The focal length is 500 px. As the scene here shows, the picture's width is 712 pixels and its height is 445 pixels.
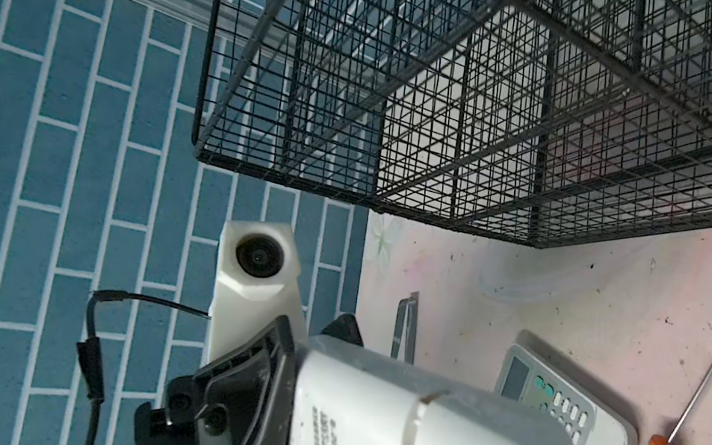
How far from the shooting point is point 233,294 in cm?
24.0

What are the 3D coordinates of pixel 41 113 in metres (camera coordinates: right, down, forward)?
(-0.329, -0.106, 0.710)

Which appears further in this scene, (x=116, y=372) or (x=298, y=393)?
(x=116, y=372)

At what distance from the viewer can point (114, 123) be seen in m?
0.733

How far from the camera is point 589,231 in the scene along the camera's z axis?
0.344 meters

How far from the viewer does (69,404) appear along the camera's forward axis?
0.672 meters

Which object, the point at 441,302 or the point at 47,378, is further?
the point at 47,378

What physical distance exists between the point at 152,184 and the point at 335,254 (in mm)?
241

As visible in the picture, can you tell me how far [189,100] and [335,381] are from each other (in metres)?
0.683

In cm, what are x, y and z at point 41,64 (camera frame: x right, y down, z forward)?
(-32.9, -15.7, 71.8)

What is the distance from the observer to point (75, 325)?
686mm

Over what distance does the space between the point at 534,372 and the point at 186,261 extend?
514 millimetres

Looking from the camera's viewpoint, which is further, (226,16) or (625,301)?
(226,16)

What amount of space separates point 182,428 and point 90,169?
1.881ft

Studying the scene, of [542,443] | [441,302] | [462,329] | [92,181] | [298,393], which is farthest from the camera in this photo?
[92,181]

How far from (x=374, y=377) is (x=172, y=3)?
0.733 m

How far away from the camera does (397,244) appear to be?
0.655 meters

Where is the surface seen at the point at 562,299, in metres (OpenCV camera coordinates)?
(0.157, 0.054, 0.358)

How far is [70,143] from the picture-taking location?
71.5cm

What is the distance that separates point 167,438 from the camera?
206mm

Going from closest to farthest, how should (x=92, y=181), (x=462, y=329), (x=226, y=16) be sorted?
(x=462, y=329) → (x=92, y=181) → (x=226, y=16)

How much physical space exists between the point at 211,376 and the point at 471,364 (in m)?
0.298

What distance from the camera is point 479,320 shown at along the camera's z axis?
17.96 inches
